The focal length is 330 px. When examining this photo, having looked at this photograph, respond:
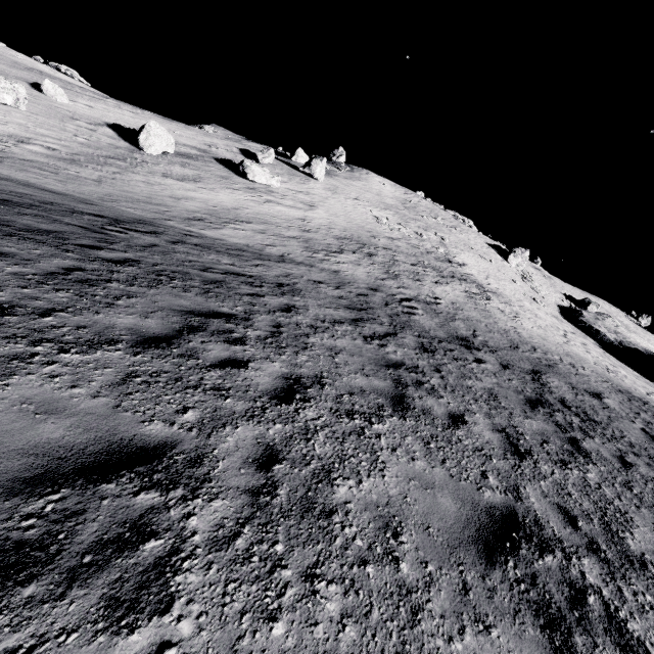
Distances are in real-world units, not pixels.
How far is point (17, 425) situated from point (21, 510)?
36.4 inches

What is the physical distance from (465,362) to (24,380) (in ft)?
31.5

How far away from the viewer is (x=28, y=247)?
262 inches

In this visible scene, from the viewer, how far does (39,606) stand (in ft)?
6.04

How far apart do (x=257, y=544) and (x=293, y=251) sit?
49.8ft

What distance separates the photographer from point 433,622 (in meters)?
2.50

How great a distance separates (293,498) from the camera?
10.3 feet

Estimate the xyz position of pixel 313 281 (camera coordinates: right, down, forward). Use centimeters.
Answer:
(-55, -180, 1298)

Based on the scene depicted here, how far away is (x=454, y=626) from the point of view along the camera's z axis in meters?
2.53

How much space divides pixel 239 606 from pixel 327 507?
3.82 ft

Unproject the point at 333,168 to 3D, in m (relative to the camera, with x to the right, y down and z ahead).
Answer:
(1.14, -27.21, 56.00)

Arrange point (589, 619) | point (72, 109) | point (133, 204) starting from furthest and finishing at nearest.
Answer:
point (72, 109), point (133, 204), point (589, 619)

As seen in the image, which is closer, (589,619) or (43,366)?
(589,619)

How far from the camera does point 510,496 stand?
436cm

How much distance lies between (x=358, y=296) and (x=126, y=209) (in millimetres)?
10648

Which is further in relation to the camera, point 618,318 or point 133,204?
point 618,318

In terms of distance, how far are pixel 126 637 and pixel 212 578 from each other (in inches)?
21.2

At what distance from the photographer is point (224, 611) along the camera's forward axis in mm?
2113

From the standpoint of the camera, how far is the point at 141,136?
23219 mm

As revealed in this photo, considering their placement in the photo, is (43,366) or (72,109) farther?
(72,109)

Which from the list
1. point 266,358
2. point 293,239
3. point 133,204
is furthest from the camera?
point 293,239

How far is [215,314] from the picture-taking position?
673 centimetres

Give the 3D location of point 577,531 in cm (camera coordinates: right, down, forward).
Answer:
(318, 260, 415)
